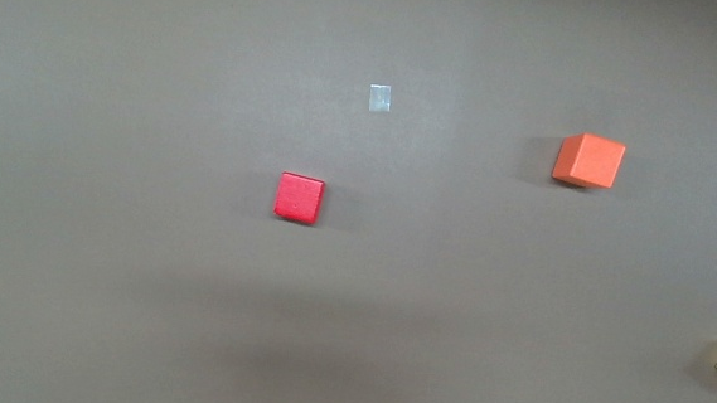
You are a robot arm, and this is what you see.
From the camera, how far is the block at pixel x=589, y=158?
0.529 m

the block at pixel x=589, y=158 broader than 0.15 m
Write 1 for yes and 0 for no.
0

